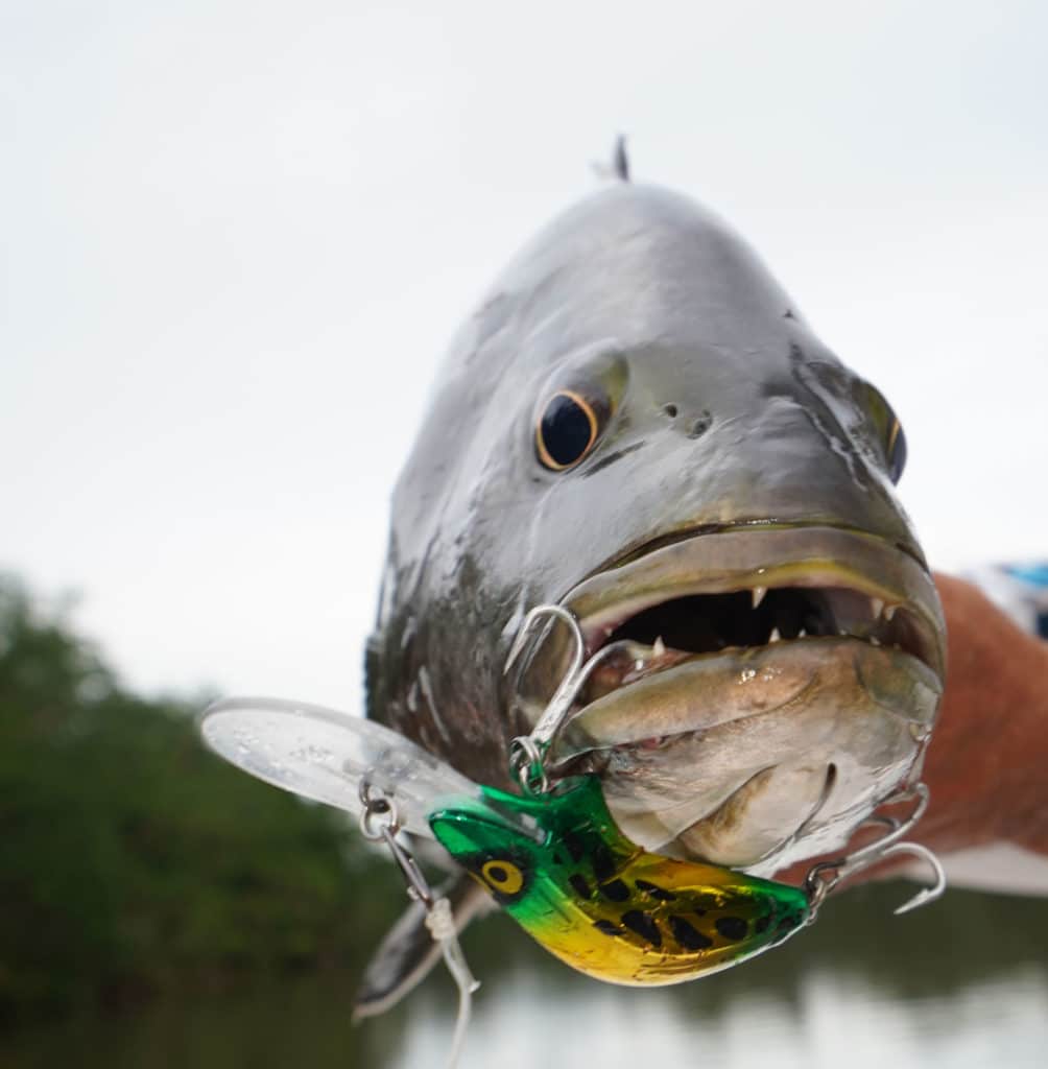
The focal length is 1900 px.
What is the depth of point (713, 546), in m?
0.296
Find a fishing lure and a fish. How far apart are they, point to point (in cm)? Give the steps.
Fishing lure: pixel (537, 840), depth ≈ 31.6 cm
Fish: pixel (660, 547), depth ≈ 30.5 cm
Difference in the image plane ≈ 5.3 cm
Depth difference = 31.6 − 30.5 = 1.1 cm
Straight-line distance = √(difference in the image plane² + depth difference²) = √(5.3² + 1.1²) = 5.4 cm
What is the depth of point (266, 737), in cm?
32.7
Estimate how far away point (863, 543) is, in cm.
29.5
